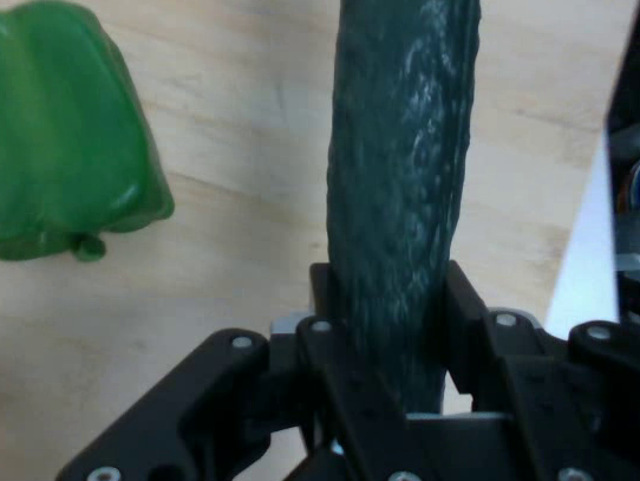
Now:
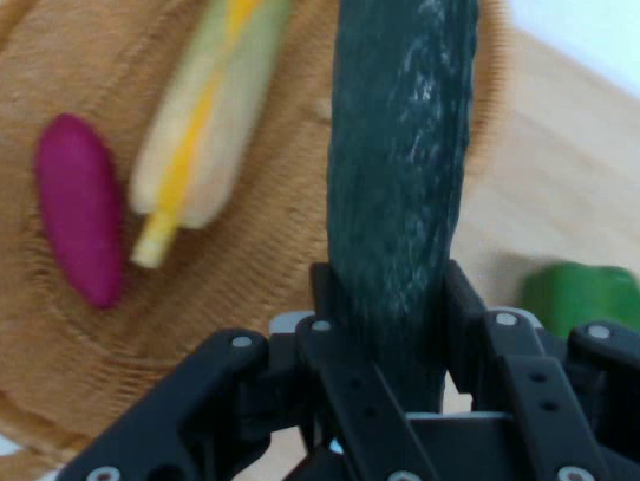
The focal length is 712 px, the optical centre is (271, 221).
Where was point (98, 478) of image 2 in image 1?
on the gripper
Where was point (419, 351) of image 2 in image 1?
moved
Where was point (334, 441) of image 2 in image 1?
on the gripper
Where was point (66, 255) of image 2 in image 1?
out of view
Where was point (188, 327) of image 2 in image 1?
out of view
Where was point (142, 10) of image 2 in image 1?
out of view
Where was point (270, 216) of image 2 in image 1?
out of view
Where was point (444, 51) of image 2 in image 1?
moved
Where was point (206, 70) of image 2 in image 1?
out of view
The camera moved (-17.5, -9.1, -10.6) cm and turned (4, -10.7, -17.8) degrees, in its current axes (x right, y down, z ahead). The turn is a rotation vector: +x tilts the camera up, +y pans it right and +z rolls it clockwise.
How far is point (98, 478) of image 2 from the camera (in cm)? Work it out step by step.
Match in image 1: it moves with the camera, so can't triangulate
Depth by eye ≈ 10.3 cm
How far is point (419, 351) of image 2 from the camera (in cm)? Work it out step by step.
Match in image 1: it moved, so can't triangulate
Depth by eye ≈ 17.6 cm
